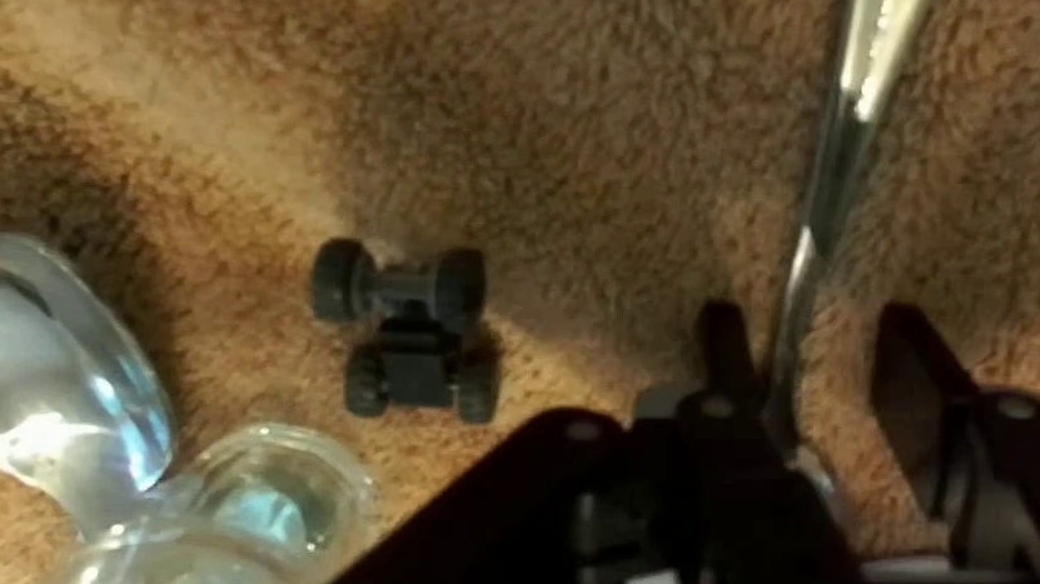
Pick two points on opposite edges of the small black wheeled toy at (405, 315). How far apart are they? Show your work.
True size ≈ 2.5 cm
Edge pixels: (400, 406), (409, 264)
Size in pixels = √((409 − 400)² + (406 − 264)²) = 142 px
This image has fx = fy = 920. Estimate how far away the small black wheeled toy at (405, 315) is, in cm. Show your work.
Distance from the camera = focal length × true size ÷ size in pixels = 920 × 2.5 ÷ 142 = 16.2 cm
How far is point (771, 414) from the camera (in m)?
0.17
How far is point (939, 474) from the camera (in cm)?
13.8
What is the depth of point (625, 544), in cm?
12.0
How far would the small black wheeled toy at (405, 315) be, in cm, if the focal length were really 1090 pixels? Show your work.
Distance from the camera = focal length × true size ÷ size in pixels = 1090 × 2.5 ÷ 142 = 19.2 cm
